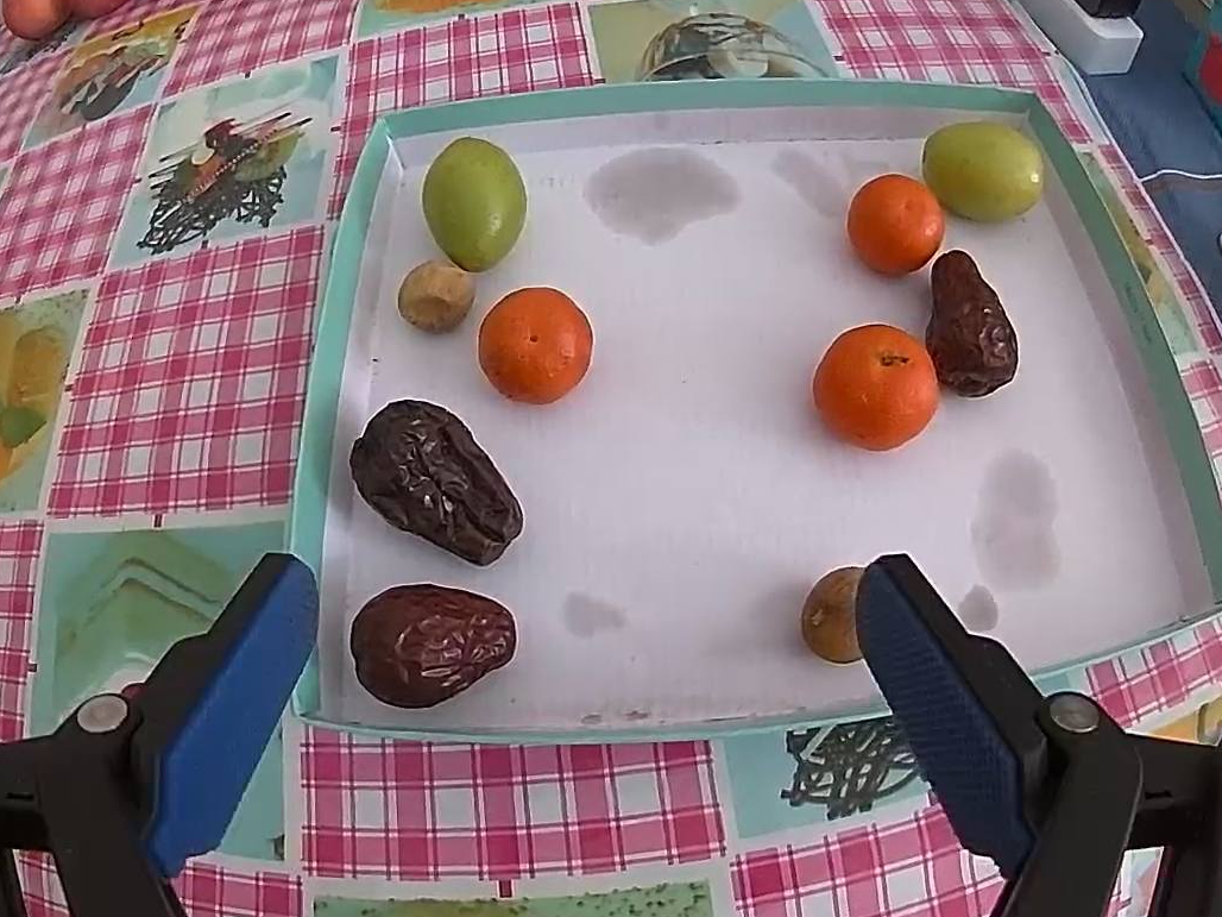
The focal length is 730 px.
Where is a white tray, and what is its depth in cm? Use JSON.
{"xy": [687, 492], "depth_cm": 22.2}
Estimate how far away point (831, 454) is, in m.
0.224
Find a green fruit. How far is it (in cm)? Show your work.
Pixel: (476, 192)
Opposite edges: (447, 256), (500, 148)
Span in the image = √((500 − 447)² + (256 − 148)²) = 120 px
Physical span ≈ 4.4 cm
Depth = focal length × physical span ÷ span in the image = 730 × 4.4 ÷ 120 = 26.8 cm
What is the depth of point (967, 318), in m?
0.212
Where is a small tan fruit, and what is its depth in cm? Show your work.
Pixel: (436, 294)
Opposite edges: (419, 329), (451, 264)
Span in the image = √((451 − 419)² + (329 − 264)²) = 72 px
Physical span ≈ 2.5 cm
Depth = focal length × physical span ÷ span in the image = 730 × 2.5 ÷ 72 = 25.3 cm
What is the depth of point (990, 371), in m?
0.208
